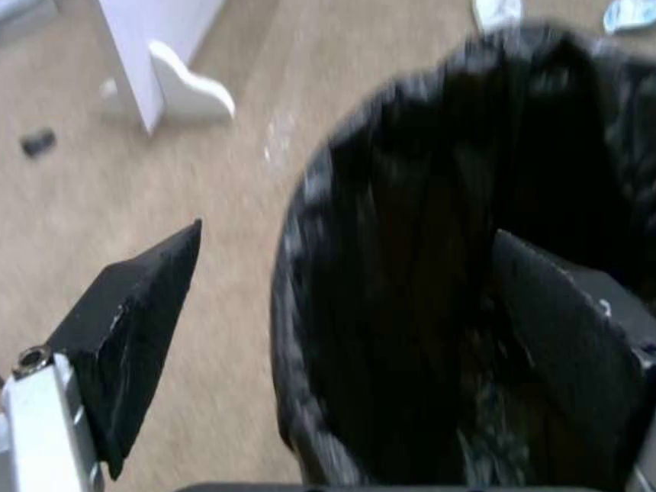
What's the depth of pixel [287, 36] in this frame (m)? 0.887
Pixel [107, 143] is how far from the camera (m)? 0.717
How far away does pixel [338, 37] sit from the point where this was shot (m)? 0.865
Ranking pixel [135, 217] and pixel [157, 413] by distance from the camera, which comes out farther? pixel [135, 217]
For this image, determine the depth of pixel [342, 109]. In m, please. 0.724
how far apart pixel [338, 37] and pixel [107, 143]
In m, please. 0.527
